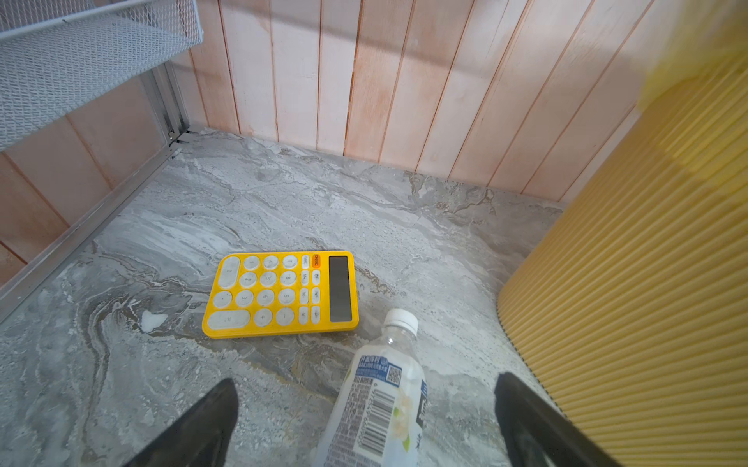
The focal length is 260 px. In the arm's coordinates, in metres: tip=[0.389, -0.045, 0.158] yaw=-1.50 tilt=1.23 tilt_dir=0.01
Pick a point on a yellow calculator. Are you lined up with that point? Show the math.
Yellow calculator: pixel (279, 295)
Going straight down, the gripper lands at: (343, 433)
Error right in the picture ≈ -0.065 m
Error up in the picture ≈ 0.107 m
Picture right, in the arm's axes = (cos(yaw), sin(yaw)) = (cos(-1.50), sin(-1.50)) = (0.071, -0.997)
Picture up, in the arm's axes = (-sin(yaw), cos(yaw)) = (0.997, 0.071)
Move = error right × picture right + error up × picture up = -0.065 × (0.071, -0.997) + 0.107 × (0.997, 0.071) = (0.102, 0.072) m
New position = tip + move = (0.389, -0.045) + (0.102, 0.072) = (0.491, 0.027) m
Length of the move = √(0.102² + 0.072²) = 0.125 m
Lined up (within 0.02 m)? 0.125 ≥ 0.02, so no
